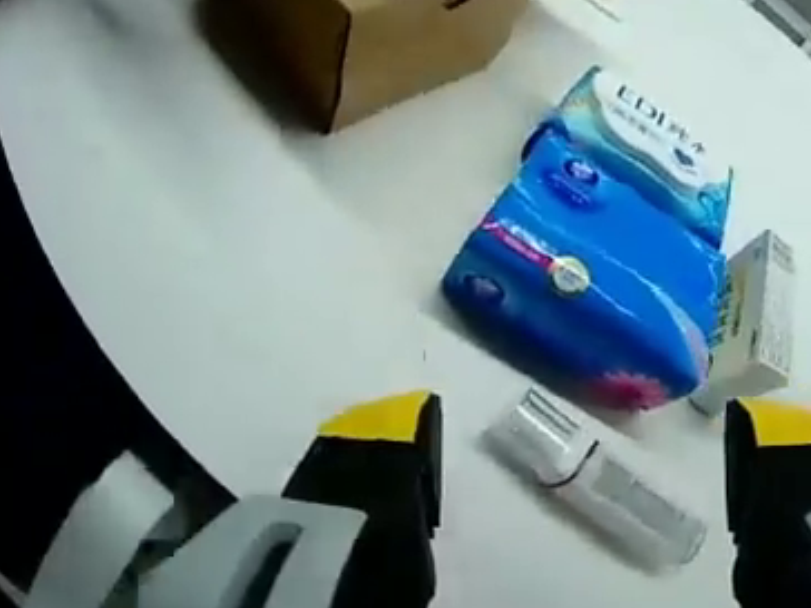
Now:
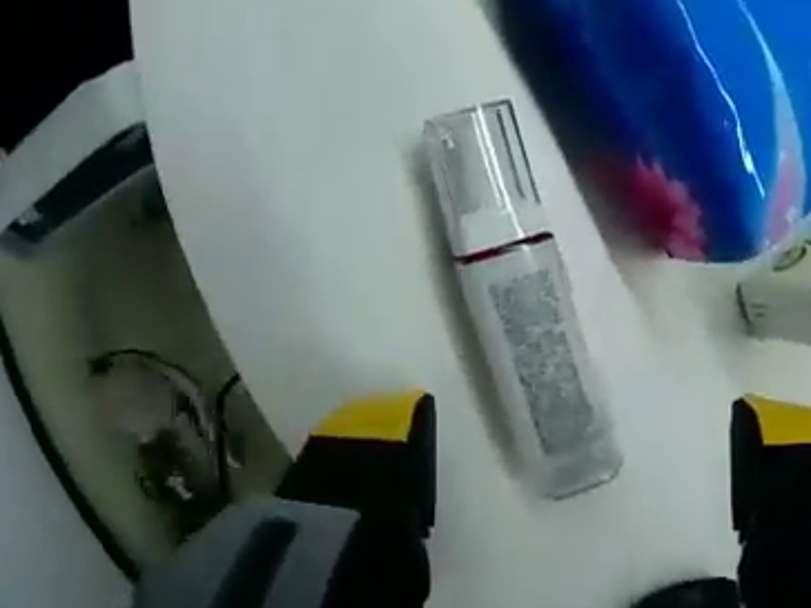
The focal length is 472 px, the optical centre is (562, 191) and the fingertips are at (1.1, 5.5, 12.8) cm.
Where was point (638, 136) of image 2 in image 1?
[603, 364]
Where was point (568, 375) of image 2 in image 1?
[652, 497]
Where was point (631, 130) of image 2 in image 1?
[596, 363]
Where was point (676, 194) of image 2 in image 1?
[639, 380]
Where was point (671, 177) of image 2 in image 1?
[633, 374]
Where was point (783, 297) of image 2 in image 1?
[717, 388]
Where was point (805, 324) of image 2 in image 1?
[739, 392]
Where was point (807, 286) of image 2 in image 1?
[727, 375]
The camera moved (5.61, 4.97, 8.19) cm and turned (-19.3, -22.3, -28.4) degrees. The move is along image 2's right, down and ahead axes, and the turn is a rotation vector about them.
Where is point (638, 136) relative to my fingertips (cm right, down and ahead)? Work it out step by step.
Same point in image 1: (603, 364)
Lens distortion: too large to triangulate
Depth ≈ 13.9 cm
Right of the camera = (x - centre x) · depth / focal length = (638 - 562) · 13.9 / 472 = 2.2 cm
Down from the camera = (y - centre y) · depth / focal length = (136 - 191) · 13.9 / 472 = -1.6 cm
Offset = (right, down, depth) - fingertips = (2.2, -1.6, 13.9) - (1.1, 5.5, 12.8) = (1.1, -7.1, 1.1) cm
Is that point where the fingertips would close? no
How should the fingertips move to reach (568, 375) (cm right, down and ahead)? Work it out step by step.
Same point in image 1: (652, 497)
Lens distortion: too large to triangulate
Depth ≈ 12.6 cm
Right of the camera ≈ 0.2 cm
Down from the camera ≈ 5.2 cm
Offset = (right, down, depth) - fingertips = (0.2, 5.2, 12.6) - (1.1, 5.5, 12.8) = (-0.9, -0.3, -0.2) cm
Is that point where the fingertips would close? yes
